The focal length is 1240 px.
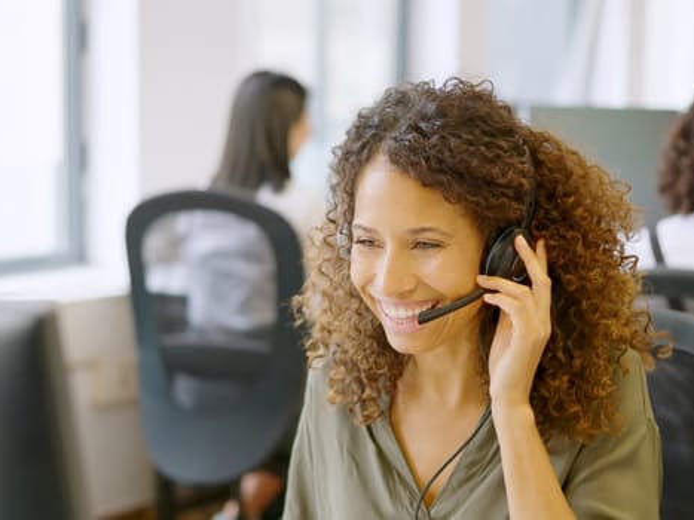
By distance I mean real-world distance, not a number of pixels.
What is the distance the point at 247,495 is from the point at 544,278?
2.06 metres

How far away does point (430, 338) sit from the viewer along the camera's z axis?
1346 millimetres

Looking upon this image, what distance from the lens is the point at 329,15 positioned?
14.3 feet

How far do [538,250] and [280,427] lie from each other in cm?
143

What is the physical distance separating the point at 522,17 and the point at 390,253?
404cm

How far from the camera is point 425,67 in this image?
4710mm

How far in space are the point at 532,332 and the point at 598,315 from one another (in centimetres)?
9

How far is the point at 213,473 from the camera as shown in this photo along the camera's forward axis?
2.66 metres

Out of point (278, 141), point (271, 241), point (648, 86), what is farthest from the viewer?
point (648, 86)

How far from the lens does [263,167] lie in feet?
9.80

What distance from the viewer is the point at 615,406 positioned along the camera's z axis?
4.28 ft

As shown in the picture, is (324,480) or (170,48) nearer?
(324,480)

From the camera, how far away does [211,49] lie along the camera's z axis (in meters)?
3.45

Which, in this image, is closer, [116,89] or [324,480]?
[324,480]

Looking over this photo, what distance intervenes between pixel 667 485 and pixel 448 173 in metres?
0.46

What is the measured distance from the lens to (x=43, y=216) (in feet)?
11.3

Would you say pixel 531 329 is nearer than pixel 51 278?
Yes

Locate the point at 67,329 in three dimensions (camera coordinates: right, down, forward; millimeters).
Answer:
(-687, 170, 3040)

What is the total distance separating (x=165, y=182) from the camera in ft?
11.1

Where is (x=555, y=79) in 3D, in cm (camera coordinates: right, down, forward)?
(90, -78, 539)

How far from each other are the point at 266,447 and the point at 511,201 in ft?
4.81

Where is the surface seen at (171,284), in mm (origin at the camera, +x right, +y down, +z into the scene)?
(-382, 53, 2695)

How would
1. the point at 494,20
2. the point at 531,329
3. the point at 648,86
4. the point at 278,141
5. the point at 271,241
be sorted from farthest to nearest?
1. the point at 648,86
2. the point at 494,20
3. the point at 278,141
4. the point at 271,241
5. the point at 531,329
